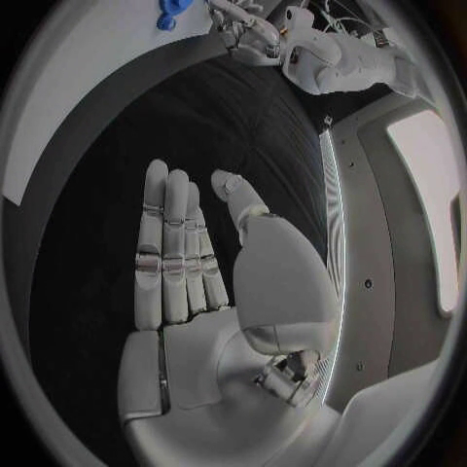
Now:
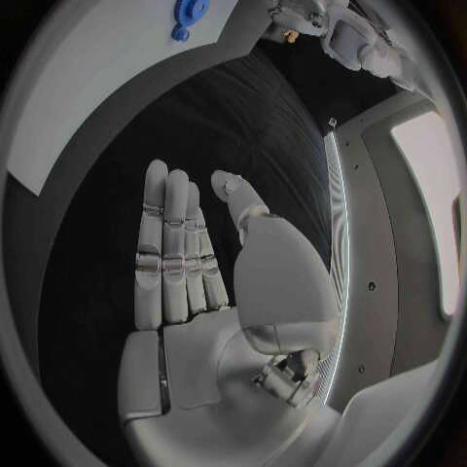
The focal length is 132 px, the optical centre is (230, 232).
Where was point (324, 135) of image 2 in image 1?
[320, 133]
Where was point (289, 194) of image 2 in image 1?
[285, 192]
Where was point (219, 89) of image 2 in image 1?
[213, 86]
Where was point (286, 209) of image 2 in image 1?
[285, 209]
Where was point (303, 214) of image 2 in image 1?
[299, 213]
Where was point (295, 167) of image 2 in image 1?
[291, 166]
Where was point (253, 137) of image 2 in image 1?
[248, 135]
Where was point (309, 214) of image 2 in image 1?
[306, 213]
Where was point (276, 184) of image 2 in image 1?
[272, 182]
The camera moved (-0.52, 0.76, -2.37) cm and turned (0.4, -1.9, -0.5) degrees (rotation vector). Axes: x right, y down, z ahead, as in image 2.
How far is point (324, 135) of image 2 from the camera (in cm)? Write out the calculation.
Match in image 1: (320, 133)
Lens distortion: too large to triangulate
Depth by eye ≈ 221.0 cm
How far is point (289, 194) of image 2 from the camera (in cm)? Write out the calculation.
Match in image 1: (285, 192)
Lens distortion: too large to triangulate
Depth by eye ≈ 103.1 cm
